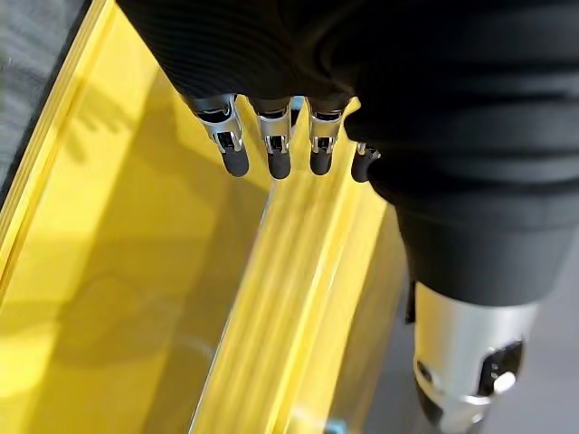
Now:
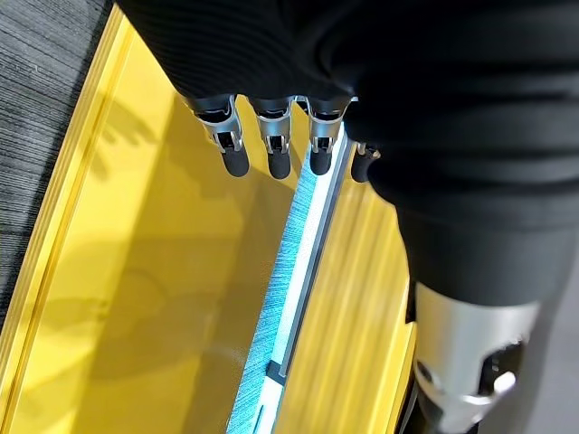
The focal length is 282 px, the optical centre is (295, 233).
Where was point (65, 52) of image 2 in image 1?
[40, 48]
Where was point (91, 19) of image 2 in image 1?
[69, 18]
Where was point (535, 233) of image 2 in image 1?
on the gripper
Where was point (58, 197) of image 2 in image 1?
[25, 183]
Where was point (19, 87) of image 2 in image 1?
out of view
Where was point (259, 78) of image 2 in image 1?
on the gripper
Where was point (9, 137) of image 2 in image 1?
out of view
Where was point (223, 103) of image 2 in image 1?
on the gripper
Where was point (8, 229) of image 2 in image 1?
out of view
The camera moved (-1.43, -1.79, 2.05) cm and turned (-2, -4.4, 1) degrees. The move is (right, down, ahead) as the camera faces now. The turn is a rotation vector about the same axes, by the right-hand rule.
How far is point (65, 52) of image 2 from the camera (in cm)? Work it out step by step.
Same point in image 1: (40, 48)
Lens distortion: small
With the camera's turn undone = (40, 48) rotated by (2, 4.4, -1) degrees = (69, 50)
Parallax in x = 69 − 65 = 4 px, too small to triangulate
Estimated depth ≈ 39.3 cm
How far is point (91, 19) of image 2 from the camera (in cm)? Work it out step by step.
Same point in image 1: (69, 18)
Lens distortion: small
With the camera's turn undone = (69, 18) rotated by (2, 4.4, -1) degrees = (94, 19)
Parallax in x = 94 − 91 = 3 px, too small to triangulate
Estimated depth ≈ 41.1 cm
